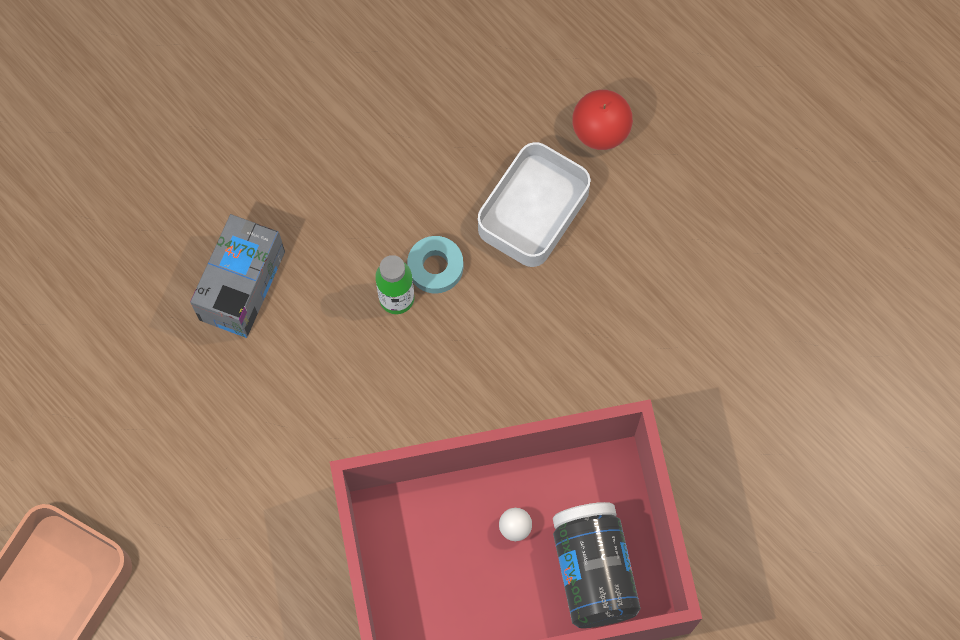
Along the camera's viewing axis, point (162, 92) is 2.3 metres out.
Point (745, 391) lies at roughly 2.2 metres from the camera.
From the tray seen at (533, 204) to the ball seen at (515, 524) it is 0.4 metres.
